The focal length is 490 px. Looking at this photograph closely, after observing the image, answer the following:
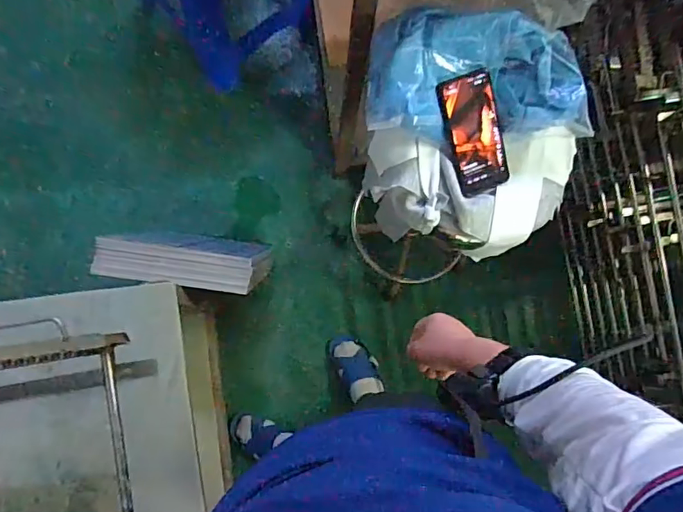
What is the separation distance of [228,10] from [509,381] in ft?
3.91

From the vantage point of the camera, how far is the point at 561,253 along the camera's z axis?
123.2 centimetres

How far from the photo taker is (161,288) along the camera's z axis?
32.04 inches

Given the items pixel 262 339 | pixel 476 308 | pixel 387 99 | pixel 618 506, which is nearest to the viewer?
pixel 618 506

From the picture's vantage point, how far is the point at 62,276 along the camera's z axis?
1386 millimetres

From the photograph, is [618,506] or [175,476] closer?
[618,506]

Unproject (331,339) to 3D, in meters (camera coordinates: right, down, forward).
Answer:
(-0.024, 0.224, 1.287)

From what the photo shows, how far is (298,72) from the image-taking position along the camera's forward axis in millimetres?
1345

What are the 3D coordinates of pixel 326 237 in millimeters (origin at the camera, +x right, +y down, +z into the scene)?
(-36, -46, 1332)

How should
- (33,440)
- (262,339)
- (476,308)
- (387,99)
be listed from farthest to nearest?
(476,308)
(262,339)
(33,440)
(387,99)

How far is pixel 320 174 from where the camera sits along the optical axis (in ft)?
4.43

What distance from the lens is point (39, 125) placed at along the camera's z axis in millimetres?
1357

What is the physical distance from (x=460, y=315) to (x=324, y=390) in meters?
0.47

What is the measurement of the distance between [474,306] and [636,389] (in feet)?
1.63

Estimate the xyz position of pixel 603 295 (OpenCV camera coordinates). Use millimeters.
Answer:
(585, 89, 1072)

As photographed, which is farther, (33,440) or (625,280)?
(625,280)

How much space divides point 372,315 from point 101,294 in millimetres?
678

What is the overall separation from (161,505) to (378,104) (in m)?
0.68

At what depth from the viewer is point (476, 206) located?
28.78 inches

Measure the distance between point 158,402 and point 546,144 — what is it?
28.55 inches

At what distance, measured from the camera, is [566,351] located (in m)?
1.21

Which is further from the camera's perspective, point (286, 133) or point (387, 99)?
point (286, 133)

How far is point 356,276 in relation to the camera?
1303mm
